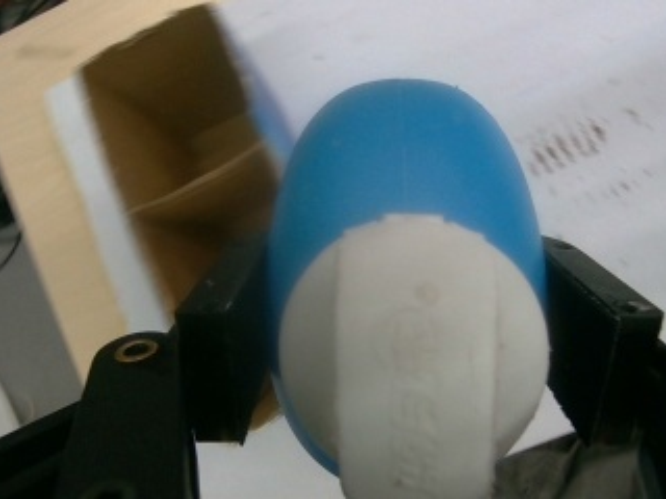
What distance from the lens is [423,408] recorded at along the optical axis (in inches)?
2.23

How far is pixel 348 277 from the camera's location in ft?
0.206

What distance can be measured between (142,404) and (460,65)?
428mm

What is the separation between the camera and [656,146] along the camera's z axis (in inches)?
15.30

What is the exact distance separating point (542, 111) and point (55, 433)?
0.436 meters

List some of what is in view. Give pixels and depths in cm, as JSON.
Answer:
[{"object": "bottle", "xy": [404, 219], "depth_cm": 6.8}]

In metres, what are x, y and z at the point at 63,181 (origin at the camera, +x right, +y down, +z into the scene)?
(-0.283, -0.071, 0.486)

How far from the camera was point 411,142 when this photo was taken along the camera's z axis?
0.263 ft

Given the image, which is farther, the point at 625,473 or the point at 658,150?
the point at 625,473

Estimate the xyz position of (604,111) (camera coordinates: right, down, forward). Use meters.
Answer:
(0.246, -0.125, 0.396)

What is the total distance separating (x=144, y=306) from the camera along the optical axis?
46.4cm

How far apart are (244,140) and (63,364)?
1.083 m

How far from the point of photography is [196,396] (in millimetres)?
76

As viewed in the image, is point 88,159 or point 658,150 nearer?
point 658,150

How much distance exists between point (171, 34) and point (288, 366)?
312mm

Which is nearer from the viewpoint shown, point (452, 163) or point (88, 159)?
point (452, 163)

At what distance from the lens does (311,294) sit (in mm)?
69

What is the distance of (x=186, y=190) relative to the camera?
29.4 cm
